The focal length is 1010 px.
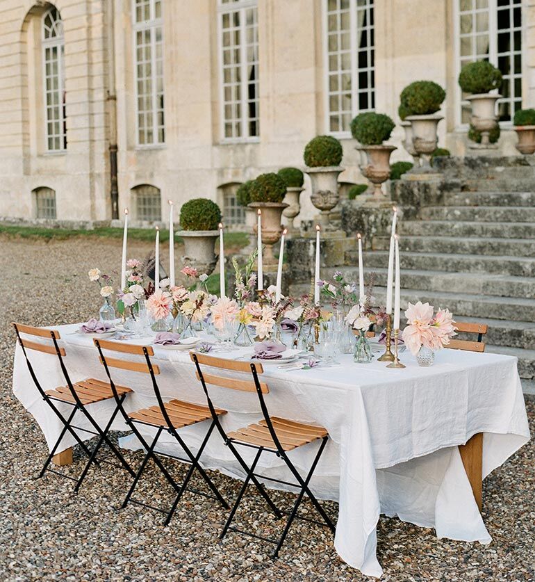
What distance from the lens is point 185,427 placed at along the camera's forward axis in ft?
16.3

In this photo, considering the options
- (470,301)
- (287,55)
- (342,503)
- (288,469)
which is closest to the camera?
(342,503)

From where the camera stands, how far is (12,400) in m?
6.87

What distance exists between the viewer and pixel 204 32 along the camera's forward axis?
17109 millimetres

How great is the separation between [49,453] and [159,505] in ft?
3.03

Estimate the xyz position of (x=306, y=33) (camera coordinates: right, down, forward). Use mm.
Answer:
(584, -3904, 15305)

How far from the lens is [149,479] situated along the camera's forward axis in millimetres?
5035

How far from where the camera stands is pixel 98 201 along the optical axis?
1936 centimetres

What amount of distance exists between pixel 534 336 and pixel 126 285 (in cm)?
296

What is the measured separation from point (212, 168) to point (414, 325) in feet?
43.5

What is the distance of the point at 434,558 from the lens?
3.97 metres

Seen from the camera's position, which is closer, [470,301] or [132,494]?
[132,494]

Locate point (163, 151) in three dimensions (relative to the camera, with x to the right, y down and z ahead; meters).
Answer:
(-1.86, -2.49, 18.12)

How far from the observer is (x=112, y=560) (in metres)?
4.00

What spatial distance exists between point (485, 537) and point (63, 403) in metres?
2.32

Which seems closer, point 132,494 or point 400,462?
point 400,462

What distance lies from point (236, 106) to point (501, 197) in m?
8.89

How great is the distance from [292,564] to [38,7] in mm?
19009

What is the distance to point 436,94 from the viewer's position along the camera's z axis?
9602 mm

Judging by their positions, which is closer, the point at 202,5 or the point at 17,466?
the point at 17,466

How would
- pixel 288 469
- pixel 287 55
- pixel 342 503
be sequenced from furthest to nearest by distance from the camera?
pixel 287 55 → pixel 288 469 → pixel 342 503

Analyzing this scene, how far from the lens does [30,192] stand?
21172 mm

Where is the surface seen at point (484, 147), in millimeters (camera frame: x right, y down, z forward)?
(2182, -1438, 10156)
